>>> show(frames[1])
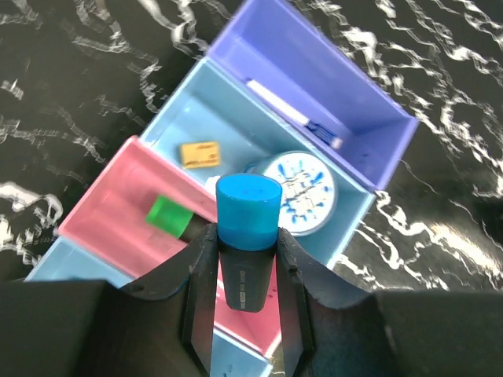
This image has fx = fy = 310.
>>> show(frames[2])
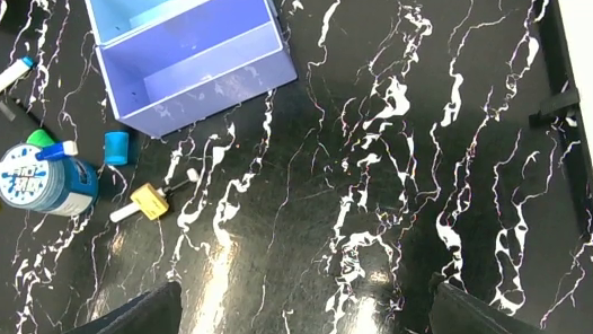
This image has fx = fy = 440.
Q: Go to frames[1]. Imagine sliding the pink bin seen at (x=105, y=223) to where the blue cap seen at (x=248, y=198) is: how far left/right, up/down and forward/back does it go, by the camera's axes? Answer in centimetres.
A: right: 11.9, up: 2.4 and back: 13.9
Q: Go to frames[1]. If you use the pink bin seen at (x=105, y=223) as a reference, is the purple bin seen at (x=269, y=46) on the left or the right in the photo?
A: right
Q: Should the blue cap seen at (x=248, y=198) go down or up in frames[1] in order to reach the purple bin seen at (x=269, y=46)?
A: up
